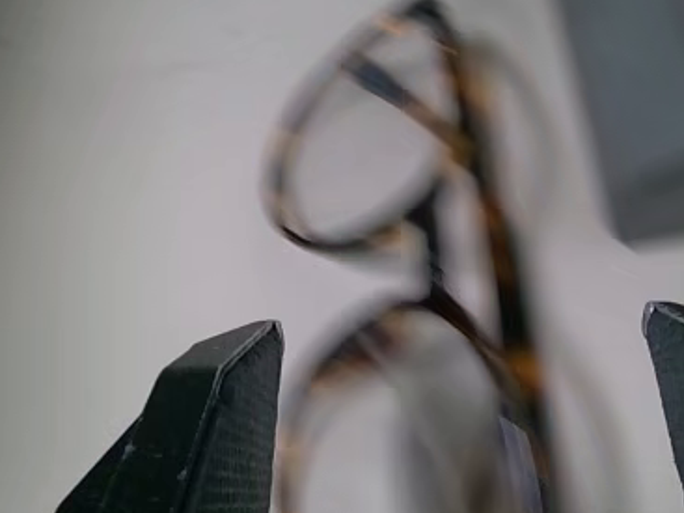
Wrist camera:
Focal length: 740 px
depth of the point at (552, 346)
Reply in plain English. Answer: Around 13.6 cm.
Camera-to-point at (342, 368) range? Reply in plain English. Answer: Its depth is about 14.2 cm.
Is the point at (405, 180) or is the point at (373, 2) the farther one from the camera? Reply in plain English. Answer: The point at (373, 2) lies farther out.
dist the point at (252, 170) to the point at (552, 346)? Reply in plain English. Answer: I'd say 7.6 cm.
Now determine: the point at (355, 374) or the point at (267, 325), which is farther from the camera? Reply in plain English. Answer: That's the point at (355, 374).
